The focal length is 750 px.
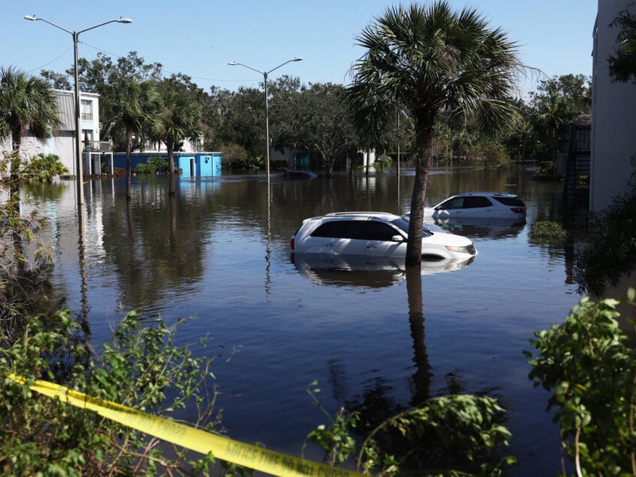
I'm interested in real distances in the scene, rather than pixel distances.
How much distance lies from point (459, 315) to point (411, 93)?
6402 mm

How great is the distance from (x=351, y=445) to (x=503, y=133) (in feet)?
51.9

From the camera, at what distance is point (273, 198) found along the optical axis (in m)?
48.6

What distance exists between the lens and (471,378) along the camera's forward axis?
11067 millimetres

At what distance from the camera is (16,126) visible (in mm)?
33152

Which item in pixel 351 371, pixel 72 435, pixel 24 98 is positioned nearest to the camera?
pixel 72 435

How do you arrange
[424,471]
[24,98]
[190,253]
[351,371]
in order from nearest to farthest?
1. [424,471]
2. [351,371]
3. [190,253]
4. [24,98]

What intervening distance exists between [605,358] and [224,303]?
12.8m

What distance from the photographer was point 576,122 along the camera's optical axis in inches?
1932

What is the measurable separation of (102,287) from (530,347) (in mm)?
10326

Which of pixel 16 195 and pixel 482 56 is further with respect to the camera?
pixel 482 56

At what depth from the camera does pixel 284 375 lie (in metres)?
11.3

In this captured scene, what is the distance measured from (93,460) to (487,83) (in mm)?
15623

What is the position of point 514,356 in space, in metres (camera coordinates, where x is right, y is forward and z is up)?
(3.17, 12.14, -1.92)

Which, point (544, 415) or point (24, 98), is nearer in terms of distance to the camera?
point (544, 415)

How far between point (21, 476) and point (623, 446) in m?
3.62

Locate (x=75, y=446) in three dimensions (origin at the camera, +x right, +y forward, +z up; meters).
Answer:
(-1.67, 5.14, -1.44)

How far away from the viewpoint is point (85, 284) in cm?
1853

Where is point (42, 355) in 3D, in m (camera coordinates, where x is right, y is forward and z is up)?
(-4.30, 11.64, -1.83)

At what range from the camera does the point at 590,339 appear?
4296mm

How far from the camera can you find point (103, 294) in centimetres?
1725

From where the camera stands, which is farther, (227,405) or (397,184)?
(397,184)

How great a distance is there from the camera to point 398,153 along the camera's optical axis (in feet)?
228
